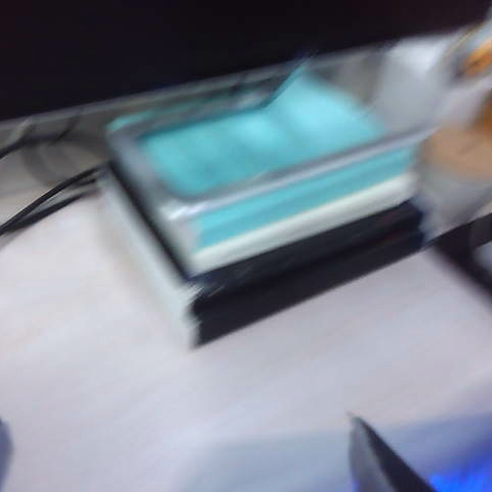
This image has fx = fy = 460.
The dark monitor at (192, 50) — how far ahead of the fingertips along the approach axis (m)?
0.294 meters
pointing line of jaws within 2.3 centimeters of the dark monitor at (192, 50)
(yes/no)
no
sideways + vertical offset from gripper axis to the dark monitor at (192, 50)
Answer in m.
0.014 meters to the left / 0.041 meters up
